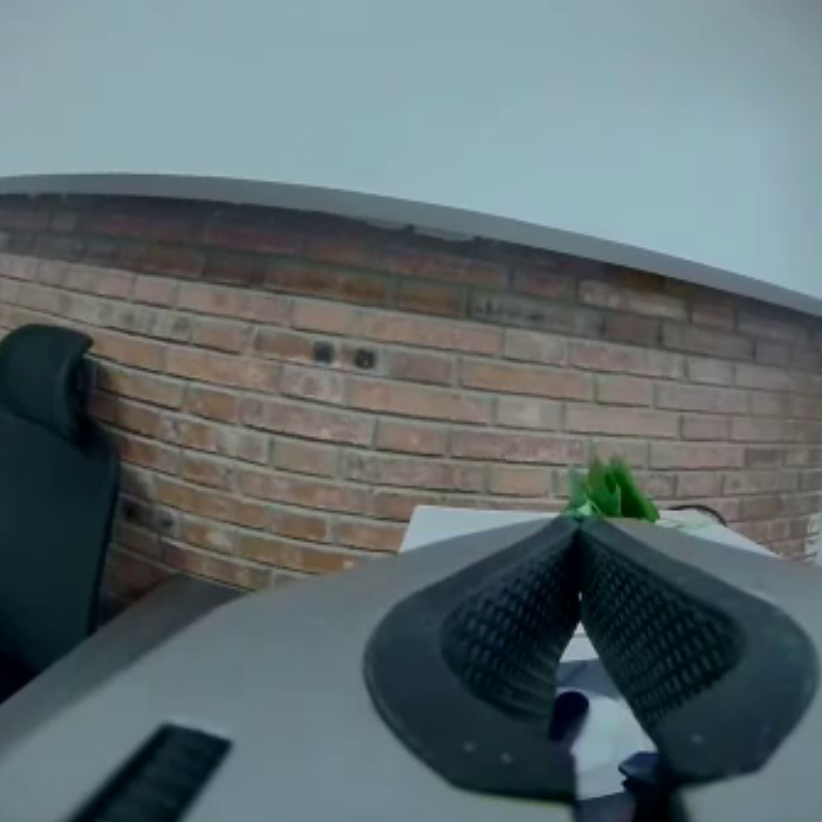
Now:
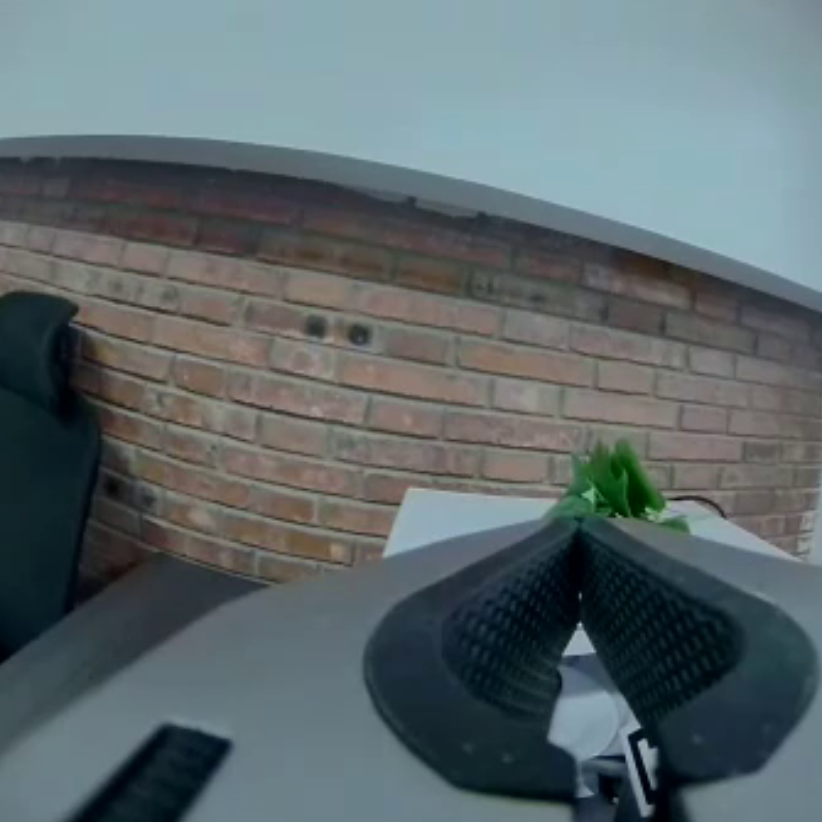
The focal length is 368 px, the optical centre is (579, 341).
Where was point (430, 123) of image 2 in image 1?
[424, 154]
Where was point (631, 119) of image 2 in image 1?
[619, 138]
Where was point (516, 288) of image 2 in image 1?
[515, 307]
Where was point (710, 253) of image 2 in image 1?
[702, 266]
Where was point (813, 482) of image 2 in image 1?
[818, 484]
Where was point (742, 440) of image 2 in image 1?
[744, 446]
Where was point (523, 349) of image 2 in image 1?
[524, 367]
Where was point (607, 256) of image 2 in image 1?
[602, 273]
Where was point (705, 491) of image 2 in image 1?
[708, 499]
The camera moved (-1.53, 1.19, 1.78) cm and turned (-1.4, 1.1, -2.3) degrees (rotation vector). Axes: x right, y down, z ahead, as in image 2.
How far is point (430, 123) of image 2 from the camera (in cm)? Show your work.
Same point in image 1: (424, 154)
Lens distortion: too large to triangulate
Depth by eye ≈ 45.6 cm
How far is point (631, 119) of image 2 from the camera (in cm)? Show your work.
Same point in image 1: (619, 138)
Lens distortion: too large to triangulate
Depth by eye ≈ 55.9 cm
